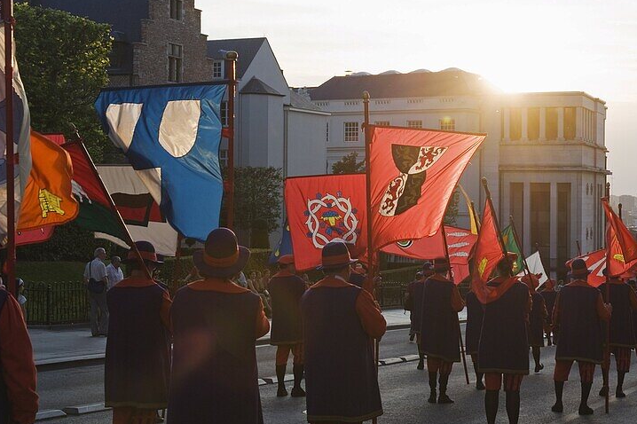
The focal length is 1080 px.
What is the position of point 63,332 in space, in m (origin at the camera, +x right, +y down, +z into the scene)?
(-6.03, 2.84, 25.96)

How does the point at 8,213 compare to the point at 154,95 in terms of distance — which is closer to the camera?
the point at 8,213

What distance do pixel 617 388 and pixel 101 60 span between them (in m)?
32.5

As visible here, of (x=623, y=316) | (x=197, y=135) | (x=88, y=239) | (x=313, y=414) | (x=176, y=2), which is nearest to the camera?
(x=313, y=414)

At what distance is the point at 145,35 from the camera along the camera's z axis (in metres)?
57.2

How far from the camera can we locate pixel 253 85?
67157 mm

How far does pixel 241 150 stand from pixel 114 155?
16.4m

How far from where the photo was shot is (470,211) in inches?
790

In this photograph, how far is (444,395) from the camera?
14.6m

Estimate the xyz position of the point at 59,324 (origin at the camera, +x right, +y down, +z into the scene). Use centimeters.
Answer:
(-656, 285, 2786)

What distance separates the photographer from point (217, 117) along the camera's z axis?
10.9 m

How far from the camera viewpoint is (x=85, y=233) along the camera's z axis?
40759mm

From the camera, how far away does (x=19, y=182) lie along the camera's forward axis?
27.3 ft

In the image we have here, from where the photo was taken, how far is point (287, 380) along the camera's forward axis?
1720 centimetres

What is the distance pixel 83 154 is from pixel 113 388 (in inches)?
80.9

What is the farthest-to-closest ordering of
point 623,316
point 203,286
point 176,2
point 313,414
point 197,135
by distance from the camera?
point 176,2, point 623,316, point 197,135, point 313,414, point 203,286

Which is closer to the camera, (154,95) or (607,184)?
(154,95)

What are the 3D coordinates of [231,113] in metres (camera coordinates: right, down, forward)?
(-0.84, -0.96, 10.53)

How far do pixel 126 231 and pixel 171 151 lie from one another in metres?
2.38

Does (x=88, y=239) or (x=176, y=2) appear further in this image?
(x=176, y=2)

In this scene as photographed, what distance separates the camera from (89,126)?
42.8 meters

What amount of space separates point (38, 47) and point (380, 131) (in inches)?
1320

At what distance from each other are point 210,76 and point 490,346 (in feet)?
183
